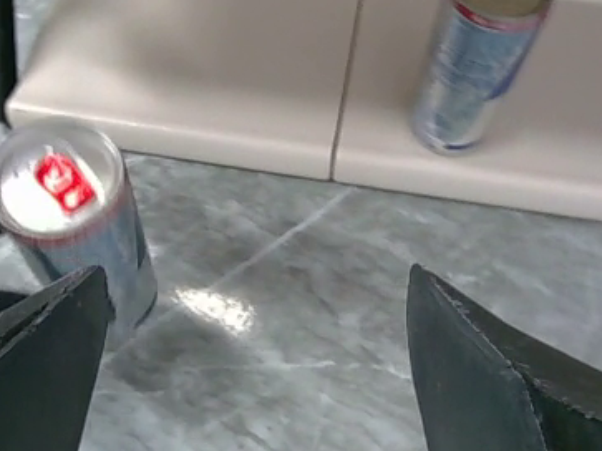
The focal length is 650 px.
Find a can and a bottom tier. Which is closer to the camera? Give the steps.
Can: at (486, 32), depth ≈ 31.8 cm
Bottom tier: at (203, 60), depth ≈ 46.1 cm
Compare the depths: 31.8 < 46.1
Answer: can
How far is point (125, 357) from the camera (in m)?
0.41
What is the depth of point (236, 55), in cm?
46.0
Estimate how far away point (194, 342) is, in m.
0.41
